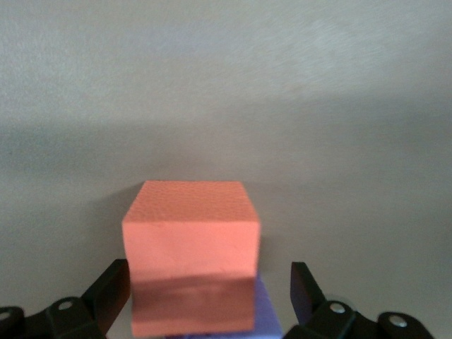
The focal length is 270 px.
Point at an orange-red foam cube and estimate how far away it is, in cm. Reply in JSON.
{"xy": [189, 253], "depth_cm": 11.9}
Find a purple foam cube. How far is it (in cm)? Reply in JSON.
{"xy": [266, 313], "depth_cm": 14.9}
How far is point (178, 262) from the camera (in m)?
0.120
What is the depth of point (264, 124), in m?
0.167
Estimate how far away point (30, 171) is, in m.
0.159
